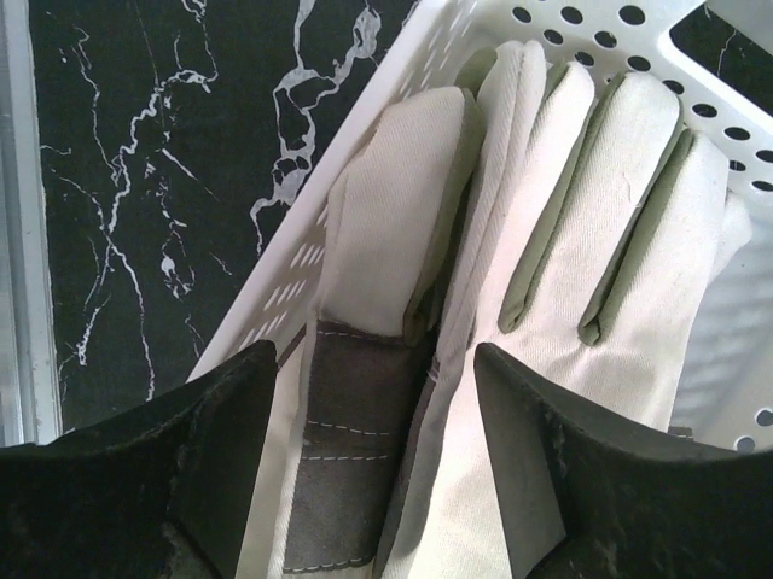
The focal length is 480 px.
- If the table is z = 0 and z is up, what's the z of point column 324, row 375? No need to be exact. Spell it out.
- Eight centimetres
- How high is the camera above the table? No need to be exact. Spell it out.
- Twenty-one centimetres
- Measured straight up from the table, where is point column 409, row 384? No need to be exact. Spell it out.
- Eight centimetres
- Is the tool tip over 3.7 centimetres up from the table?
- Yes
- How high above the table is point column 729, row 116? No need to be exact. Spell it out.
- Five centimetres
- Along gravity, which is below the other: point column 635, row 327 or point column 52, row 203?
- Point column 52, row 203
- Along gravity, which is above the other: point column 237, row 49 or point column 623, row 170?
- Point column 623, row 170
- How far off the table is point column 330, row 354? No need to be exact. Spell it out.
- Eight centimetres
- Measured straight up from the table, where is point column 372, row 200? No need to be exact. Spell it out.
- Eight centimetres
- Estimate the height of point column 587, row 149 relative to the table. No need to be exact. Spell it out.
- Five centimetres
